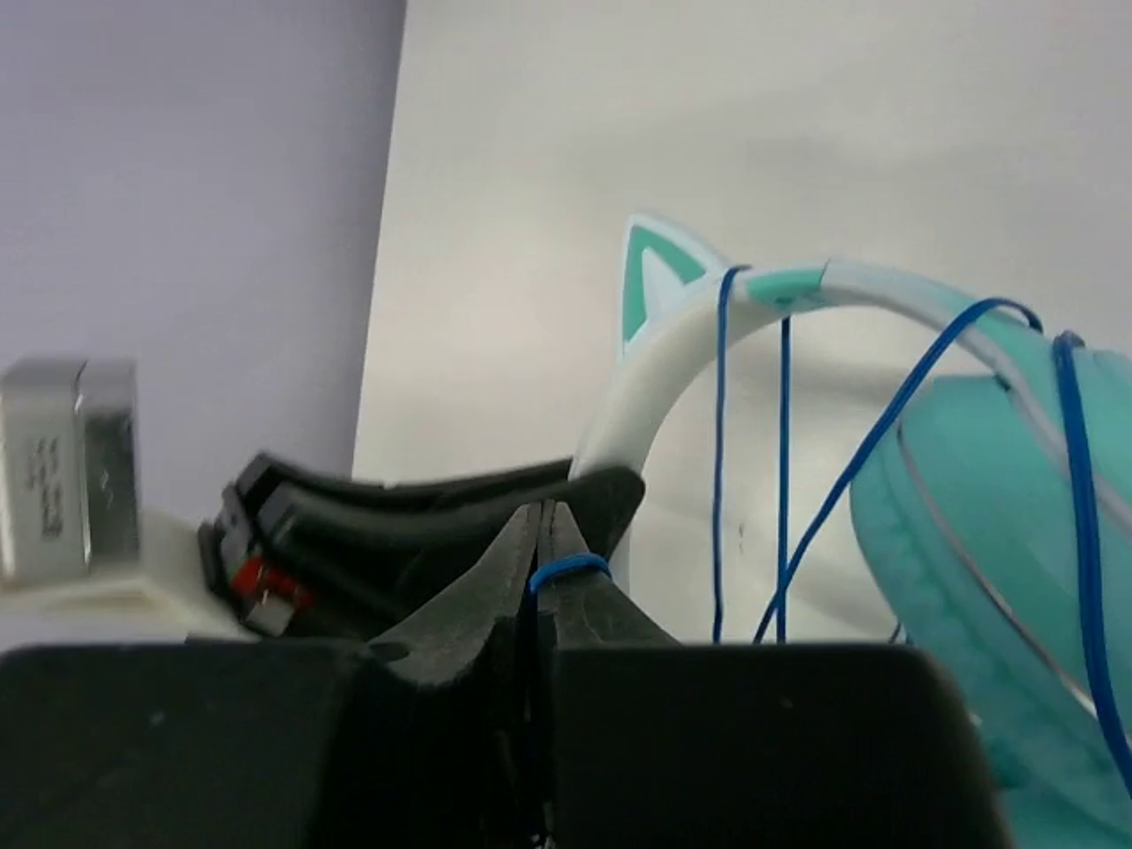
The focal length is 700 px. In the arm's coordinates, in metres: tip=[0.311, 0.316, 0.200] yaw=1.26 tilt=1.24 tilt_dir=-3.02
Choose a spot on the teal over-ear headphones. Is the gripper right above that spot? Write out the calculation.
Teal over-ear headphones: at (968, 538)
Where the gripper would land: (915, 524)
Gap right in the image: about 0.067 m
Gap up in the image: about -0.006 m
Image right, in the arm's axes = (cos(yaw), sin(yaw)) = (cos(1.26), sin(1.26)) = (0.306, 0.952)
Image up, in the arm's axes = (-sin(yaw), cos(yaw)) = (-0.952, 0.306)
Move = gap right * image right + gap up * image up = 0.067 * (0.306, 0.952) + (-0.006) * (-0.952, 0.306) = (0.026, 0.062) m
Target = tip + move = (0.311, 0.316) + (0.026, 0.062) = (0.337, 0.378) m
Distance to move = sqrt(0.026^2 + 0.062^2) = 0.067 m
Lined up (within 0.02 m)? 0.067 >= 0.02, so no
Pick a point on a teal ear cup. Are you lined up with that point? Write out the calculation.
Teal ear cup: at (961, 496)
Where the gripper would land: (915, 524)
Gap right in the image: about 0.066 m
Gap up in the image: about 0.002 m
Image right, in the arm's axes = (cos(yaw), sin(yaw)) = (cos(1.26), sin(1.26)) = (0.306, 0.952)
Image up, in the arm's axes = (-sin(yaw), cos(yaw)) = (-0.952, 0.306)
Move = gap right * image right + gap up * image up = 0.066 * (0.306, 0.952) + 0.002 * (-0.952, 0.306) = (0.018, 0.063) m
Target = tip + move = (0.311, 0.316) + (0.018, 0.063) = (0.329, 0.379) m
Distance to move = sqrt(0.018^2 + 0.063^2) = 0.066 m
Lined up (within 0.02 m)? 0.066 >= 0.02, so no
